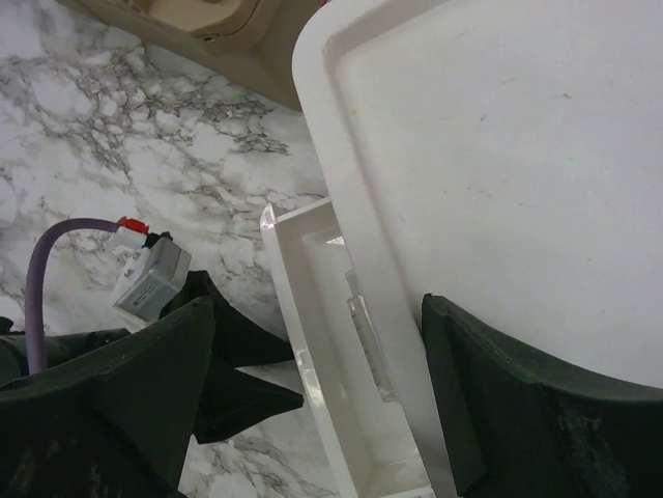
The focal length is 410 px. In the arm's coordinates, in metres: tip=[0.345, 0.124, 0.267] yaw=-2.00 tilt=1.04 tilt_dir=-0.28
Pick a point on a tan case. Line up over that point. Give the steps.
Tan case: at (242, 38)
Where the gripper would land: (323, 305)
Offset right in the picture ≈ -0.078 m
Offset up in the picture ≈ 0.183 m
Picture right, in the arm's axes = (cos(yaw), sin(yaw)) = (cos(-2.00), sin(-2.00)) = (-0.416, -0.909)
Picture up, in the arm's axes = (-sin(yaw), cos(yaw)) = (0.909, -0.416)
Move = offset right * picture right + offset up * picture up = -0.078 * (-0.416, -0.909) + 0.183 * (0.909, -0.416) = (0.199, -0.005) m
Target = tip + move = (0.345, 0.124) + (0.199, -0.005) = (0.544, 0.119) m
Length of the move = sqrt(0.199^2 + (-0.005)^2) = 0.199 m
Lined up before moving (within 0.02 m)? 0.199 >= 0.02, so no
